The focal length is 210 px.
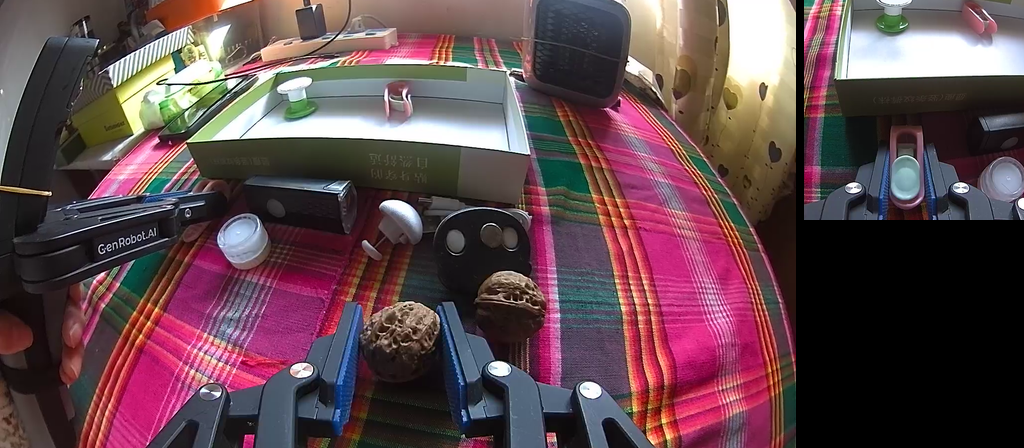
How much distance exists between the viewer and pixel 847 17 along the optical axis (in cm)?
16.7

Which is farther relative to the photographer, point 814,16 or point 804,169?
point 814,16

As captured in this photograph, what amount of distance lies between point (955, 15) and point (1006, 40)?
67 mm

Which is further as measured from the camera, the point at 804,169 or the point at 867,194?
the point at 804,169

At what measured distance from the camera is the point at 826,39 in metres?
0.182

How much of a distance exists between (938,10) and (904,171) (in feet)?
0.646

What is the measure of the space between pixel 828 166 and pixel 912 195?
0.180 ft

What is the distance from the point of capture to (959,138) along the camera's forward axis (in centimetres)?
14.2

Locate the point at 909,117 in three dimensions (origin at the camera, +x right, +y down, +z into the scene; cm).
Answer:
(-0.3, 0.5, 14.5)

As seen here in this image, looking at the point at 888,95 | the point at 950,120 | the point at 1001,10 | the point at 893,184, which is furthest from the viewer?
the point at 1001,10

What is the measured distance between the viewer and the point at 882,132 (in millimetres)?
137

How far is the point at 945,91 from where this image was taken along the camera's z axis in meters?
0.128

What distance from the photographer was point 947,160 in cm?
13.1

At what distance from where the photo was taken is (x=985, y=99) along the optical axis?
0.466 feet

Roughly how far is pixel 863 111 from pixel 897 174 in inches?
1.97

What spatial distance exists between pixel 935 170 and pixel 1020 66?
0.155 meters

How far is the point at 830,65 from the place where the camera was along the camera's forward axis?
164 mm

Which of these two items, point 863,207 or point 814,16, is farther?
point 814,16

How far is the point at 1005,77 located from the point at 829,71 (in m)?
0.131

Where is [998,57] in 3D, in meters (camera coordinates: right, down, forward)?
(0.083, -0.050, 0.194)

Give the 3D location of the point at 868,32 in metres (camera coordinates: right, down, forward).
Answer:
(-0.043, -0.074, 0.191)

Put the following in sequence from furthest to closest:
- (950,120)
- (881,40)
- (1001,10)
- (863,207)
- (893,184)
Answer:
(1001,10), (881,40), (950,120), (893,184), (863,207)

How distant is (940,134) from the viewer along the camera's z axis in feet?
0.465
